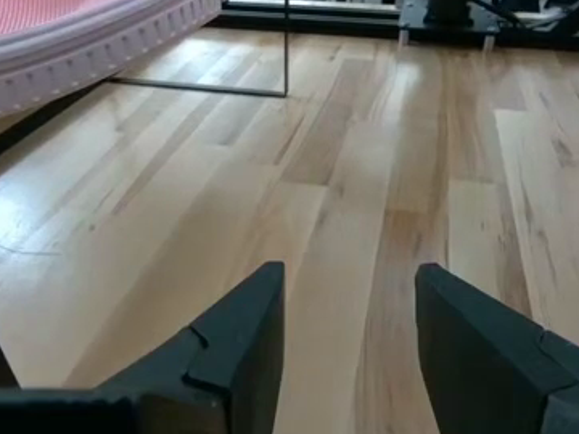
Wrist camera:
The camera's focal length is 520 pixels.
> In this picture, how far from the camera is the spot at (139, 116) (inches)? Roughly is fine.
19 in.
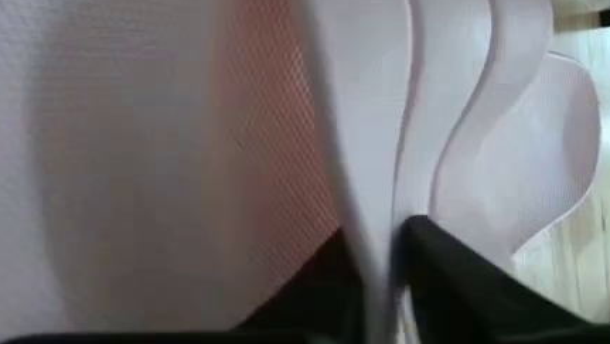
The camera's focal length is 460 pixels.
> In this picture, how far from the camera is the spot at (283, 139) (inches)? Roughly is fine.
4 in.
